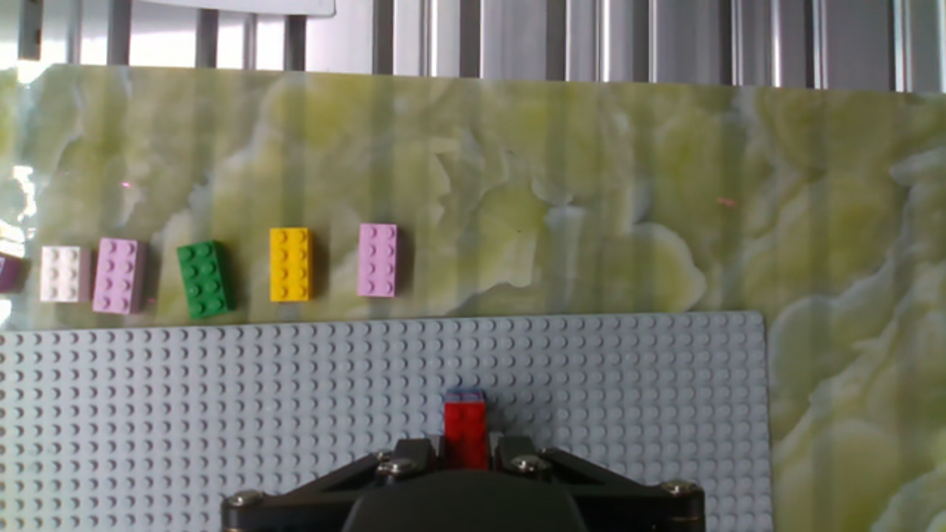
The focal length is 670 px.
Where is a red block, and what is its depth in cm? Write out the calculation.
Pixel: (467, 427)
Endpoints: (445, 437), (485, 434)
Span in the image = sqrt((485 - 445)^2 + (437 - 434)^2) = 40 px
Actual span ≈ 1.3 cm
Distance from the camera = focal length * actual span / span in the image = 670 * 1.3 / 40 = 21.8 cm
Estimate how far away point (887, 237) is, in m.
0.303
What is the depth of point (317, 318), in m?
0.296
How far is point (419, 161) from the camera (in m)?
0.301
